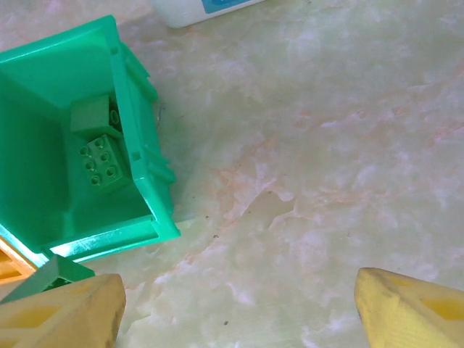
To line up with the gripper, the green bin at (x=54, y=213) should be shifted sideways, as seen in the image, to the right.
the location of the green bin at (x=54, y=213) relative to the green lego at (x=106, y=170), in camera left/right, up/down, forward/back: 47 millimeters left, 38 millimeters down and 3 millimeters back
